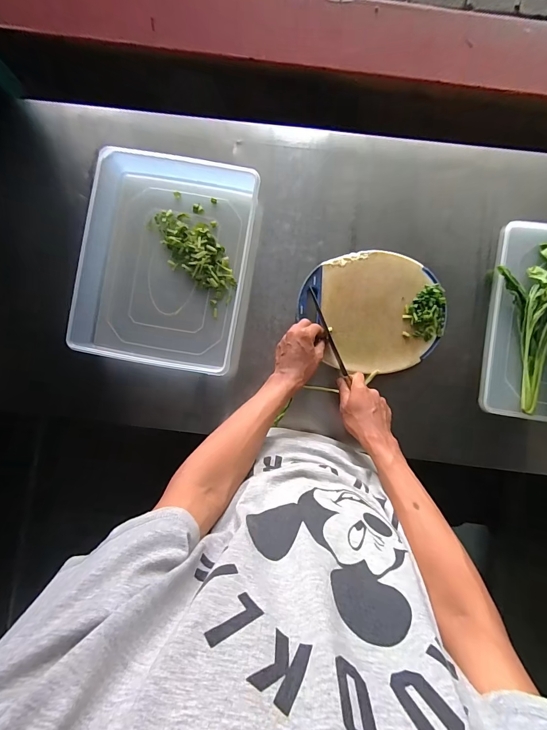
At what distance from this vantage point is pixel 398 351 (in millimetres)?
636

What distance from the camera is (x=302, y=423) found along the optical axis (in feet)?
2.343

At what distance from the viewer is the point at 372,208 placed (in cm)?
65.6

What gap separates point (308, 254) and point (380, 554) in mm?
510

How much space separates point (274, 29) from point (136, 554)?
942mm

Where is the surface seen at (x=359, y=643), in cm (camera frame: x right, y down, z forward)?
(5.9, 19.1, 23.6)

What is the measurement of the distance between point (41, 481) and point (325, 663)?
52.96 inches

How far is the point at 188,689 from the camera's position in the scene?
0.179 m

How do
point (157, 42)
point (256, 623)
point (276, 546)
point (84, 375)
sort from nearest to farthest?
point (256, 623)
point (276, 546)
point (157, 42)
point (84, 375)

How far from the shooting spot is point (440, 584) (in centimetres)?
36.4

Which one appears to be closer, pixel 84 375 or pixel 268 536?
pixel 268 536

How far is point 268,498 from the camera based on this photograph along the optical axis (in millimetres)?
385

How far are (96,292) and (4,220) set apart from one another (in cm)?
41.1

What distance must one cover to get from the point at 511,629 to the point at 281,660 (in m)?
1.361

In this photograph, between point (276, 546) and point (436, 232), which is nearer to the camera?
point (276, 546)

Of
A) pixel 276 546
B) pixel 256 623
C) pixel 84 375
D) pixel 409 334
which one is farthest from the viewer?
pixel 84 375

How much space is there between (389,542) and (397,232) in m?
0.554

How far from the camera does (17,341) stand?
1.017 metres

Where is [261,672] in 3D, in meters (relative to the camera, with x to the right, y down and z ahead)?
(-0.007, 0.173, 0.194)

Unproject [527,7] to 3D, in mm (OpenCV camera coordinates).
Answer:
(1164, -1635, 1575)

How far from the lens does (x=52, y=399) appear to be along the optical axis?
3.830ft

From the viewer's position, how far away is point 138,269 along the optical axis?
0.655 meters

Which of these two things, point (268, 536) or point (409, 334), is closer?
point (268, 536)
